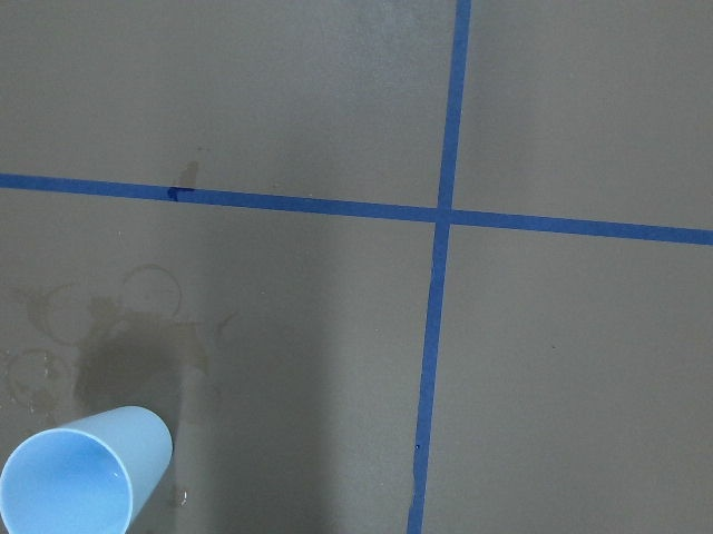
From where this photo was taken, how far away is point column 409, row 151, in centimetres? 35.6
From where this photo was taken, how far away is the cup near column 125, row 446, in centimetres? 30.0
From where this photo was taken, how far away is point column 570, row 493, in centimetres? 35.7
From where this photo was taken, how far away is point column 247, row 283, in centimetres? 36.1
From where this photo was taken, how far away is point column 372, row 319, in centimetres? 35.9
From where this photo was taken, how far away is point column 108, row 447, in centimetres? 28.6
